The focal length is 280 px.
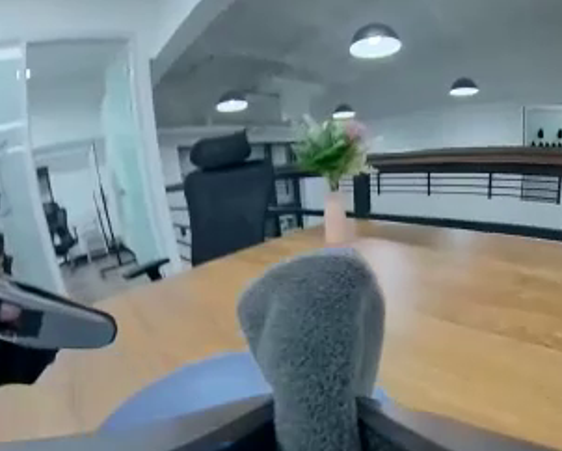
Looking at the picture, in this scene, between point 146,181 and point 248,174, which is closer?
point 248,174

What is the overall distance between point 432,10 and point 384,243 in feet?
13.91

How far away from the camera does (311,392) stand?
82 millimetres

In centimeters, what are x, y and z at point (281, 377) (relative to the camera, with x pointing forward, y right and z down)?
(8.7, -0.1, 5.1)

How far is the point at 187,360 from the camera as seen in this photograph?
32.1 cm

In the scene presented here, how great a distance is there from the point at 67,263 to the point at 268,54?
479.7cm

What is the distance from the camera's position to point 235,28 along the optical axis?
380.9 centimetres

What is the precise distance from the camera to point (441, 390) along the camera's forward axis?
0.675 ft

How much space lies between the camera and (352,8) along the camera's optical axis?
3261mm

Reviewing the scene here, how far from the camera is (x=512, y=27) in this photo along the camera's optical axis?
288.8cm

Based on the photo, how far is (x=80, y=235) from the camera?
418.3 centimetres

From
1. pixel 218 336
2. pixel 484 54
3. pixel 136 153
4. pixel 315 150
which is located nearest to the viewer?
pixel 218 336

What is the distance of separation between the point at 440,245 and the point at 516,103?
543.4 cm

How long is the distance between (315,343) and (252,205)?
125.1cm

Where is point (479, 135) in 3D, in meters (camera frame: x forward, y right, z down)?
(4.371, 3.602, -1.782)

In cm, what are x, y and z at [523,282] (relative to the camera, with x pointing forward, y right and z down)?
(35.5, 40.0, 8.6)

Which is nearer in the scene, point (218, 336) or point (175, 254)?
point (218, 336)

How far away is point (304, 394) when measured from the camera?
82 mm

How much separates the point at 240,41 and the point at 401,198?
163.86 inches

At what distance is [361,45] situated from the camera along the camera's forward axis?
2558 mm

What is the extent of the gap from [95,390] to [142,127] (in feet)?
8.84

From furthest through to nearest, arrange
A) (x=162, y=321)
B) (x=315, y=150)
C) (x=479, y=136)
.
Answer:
1. (x=479, y=136)
2. (x=315, y=150)
3. (x=162, y=321)

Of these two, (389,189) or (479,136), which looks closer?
(479,136)
